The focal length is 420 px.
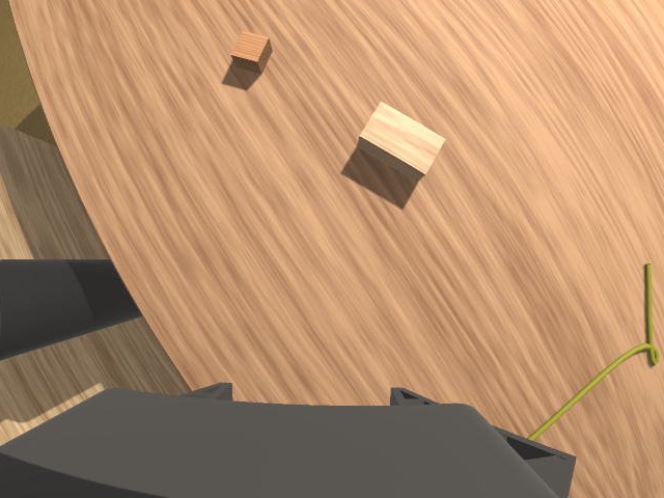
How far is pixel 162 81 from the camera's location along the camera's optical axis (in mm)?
270

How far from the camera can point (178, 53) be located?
0.271 m

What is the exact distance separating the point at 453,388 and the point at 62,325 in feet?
1.167

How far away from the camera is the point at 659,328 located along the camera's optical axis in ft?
0.877

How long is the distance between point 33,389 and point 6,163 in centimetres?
46.7

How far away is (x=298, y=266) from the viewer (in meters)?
0.268

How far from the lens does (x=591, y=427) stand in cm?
26.6

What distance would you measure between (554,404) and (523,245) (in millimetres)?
124

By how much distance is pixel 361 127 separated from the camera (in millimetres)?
270

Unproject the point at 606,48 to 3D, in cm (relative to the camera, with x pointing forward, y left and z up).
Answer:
(27.2, -23.3, 17.2)

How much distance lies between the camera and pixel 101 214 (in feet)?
0.881

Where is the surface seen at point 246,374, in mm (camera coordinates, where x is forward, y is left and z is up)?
(266, 58, -84)

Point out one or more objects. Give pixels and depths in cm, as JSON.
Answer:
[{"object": "block", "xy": [399, 142], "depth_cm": 24.3}]

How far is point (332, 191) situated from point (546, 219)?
153 millimetres

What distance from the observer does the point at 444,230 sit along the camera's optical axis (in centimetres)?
26.9
